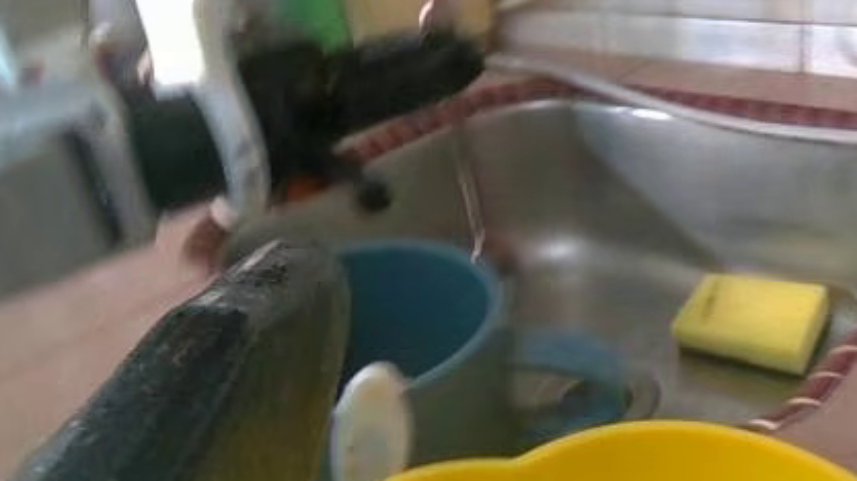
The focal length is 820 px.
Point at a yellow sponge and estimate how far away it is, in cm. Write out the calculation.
Position in the image: (749, 319)
Opposite edges: (685, 305), (820, 332)
Size in pixels = √((820 − 685)² + (332 − 305)²) = 138 px
True size ≈ 9.7 cm
Depth = focal length × true size ÷ size in pixels = 820 × 9.7 ÷ 138 = 57.6 cm
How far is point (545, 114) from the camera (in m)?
0.684
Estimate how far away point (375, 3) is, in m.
0.675
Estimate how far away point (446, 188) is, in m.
0.678
